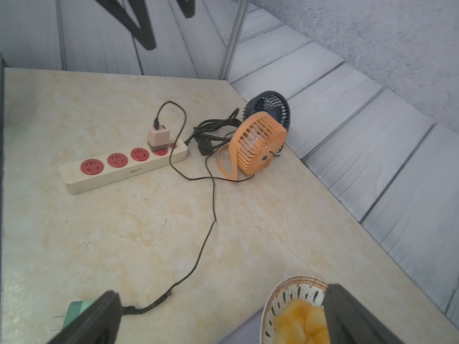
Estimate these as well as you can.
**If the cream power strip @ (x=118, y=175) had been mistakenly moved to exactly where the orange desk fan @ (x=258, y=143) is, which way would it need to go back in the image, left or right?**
left

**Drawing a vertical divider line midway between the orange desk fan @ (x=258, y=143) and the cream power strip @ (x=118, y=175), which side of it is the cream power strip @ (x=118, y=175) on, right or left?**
left

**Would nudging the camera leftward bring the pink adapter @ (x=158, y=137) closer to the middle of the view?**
yes

